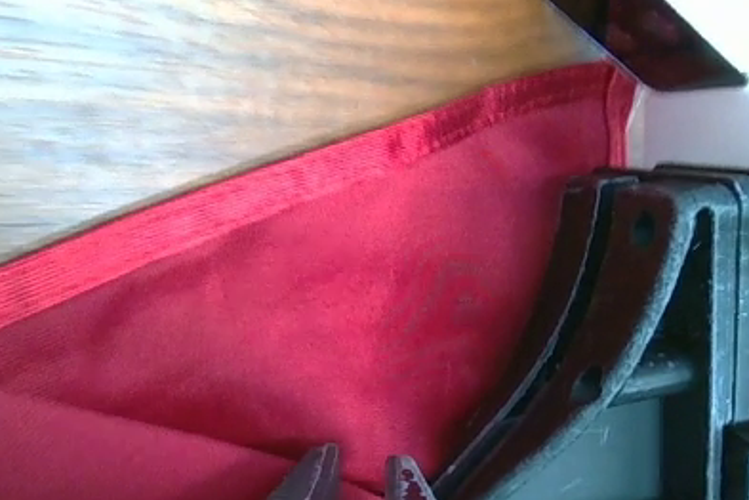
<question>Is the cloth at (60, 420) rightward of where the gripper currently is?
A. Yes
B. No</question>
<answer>B.</answer>
